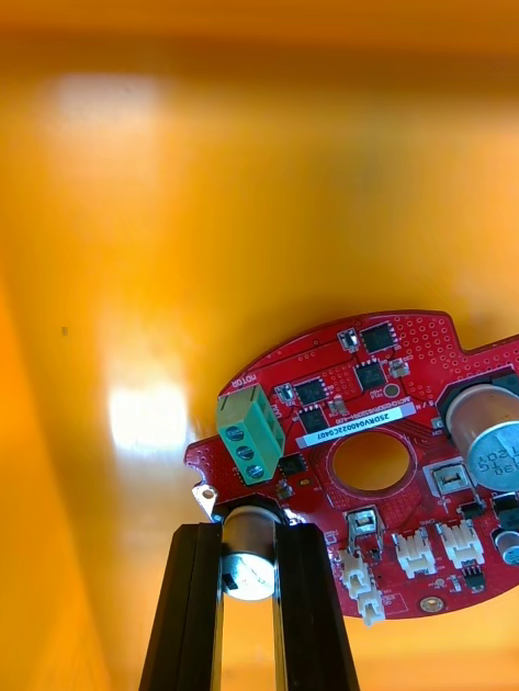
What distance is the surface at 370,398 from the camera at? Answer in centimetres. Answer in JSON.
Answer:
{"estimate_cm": 10.6}
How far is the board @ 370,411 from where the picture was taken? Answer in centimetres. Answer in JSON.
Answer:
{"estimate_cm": 10.7}
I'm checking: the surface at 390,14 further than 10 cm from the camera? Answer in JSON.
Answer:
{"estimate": false}
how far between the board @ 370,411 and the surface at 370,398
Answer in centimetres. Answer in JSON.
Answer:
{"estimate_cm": 0.4}
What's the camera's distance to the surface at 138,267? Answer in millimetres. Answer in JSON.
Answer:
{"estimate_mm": 95}
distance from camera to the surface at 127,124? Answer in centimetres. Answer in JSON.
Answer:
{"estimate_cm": 8.0}
